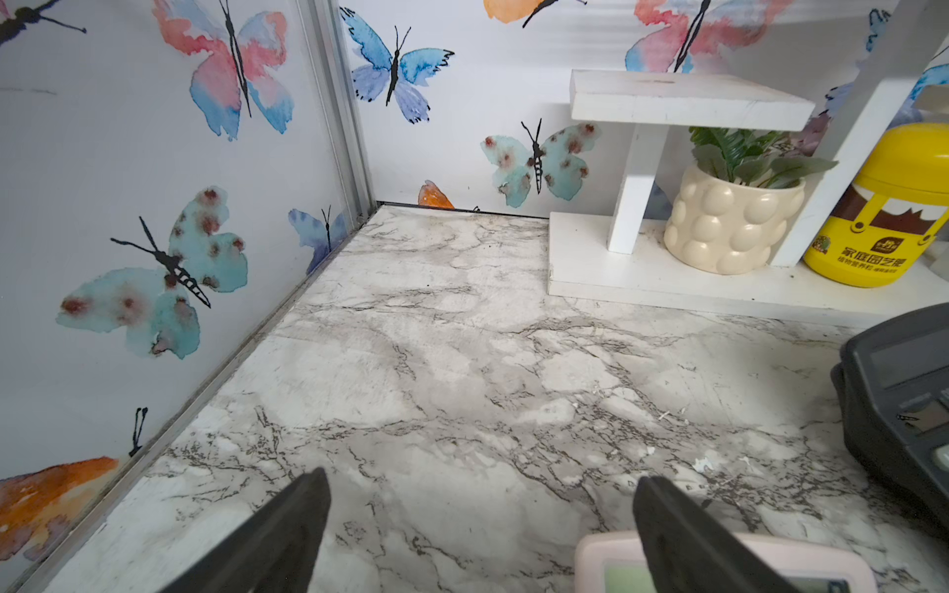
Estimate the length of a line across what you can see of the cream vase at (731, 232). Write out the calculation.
Physical size ~ 8.0 cm
Edge pixels: (725, 274), (738, 184)
Size in the image = sqrt((738 - 725)**2 + (274 - 184)**2) = 91 px
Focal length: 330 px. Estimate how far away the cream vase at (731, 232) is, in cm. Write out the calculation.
Depth = focal length * physical size / size in the image = 330 * 8.0 / 91 = 29.0 cm
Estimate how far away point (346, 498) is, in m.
0.19
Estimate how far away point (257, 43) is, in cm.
34.8
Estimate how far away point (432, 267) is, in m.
0.36
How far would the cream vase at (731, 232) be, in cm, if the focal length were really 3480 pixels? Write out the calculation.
Depth = focal length * physical size / size in the image = 3480 * 8.0 / 91 = 305.9 cm
